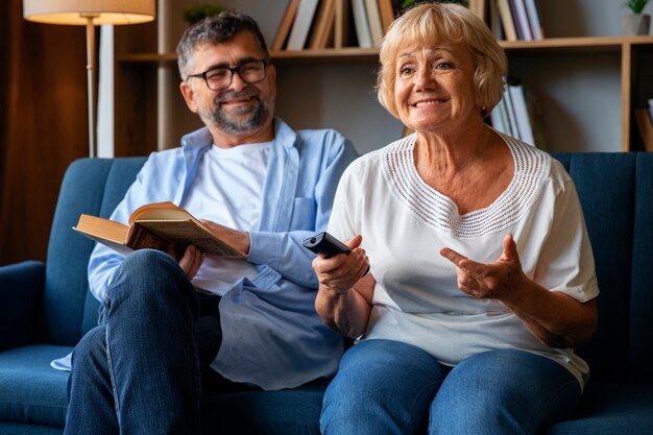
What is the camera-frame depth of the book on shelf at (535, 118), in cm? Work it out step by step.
Opposite edges: (530, 90), (543, 150)
Physical span across the line of sight ≈ 19.0 cm
Span in pixels = √((543 - 530)² + (150 - 90)²) = 61 px
Focal length ≈ 960 px
Depth = focal length × physical span / span in pixels = 960 × 19.0 / 61 = 299.0 cm
